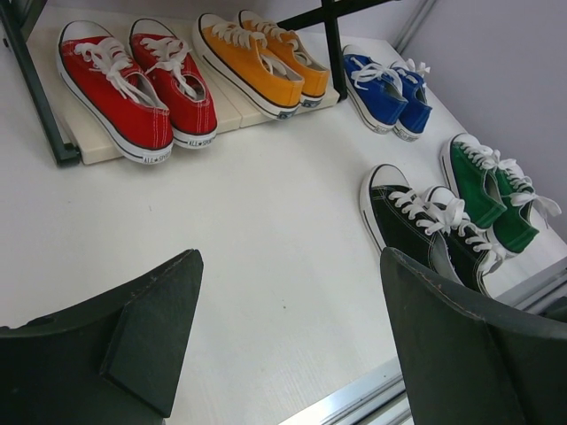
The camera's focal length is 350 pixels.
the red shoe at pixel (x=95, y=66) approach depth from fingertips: 325 millimetres.
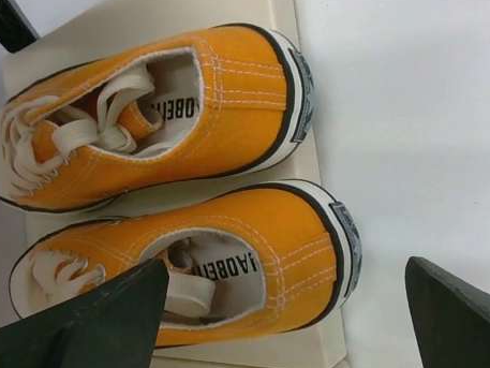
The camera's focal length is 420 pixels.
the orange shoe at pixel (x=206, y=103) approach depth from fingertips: 33 millimetres.
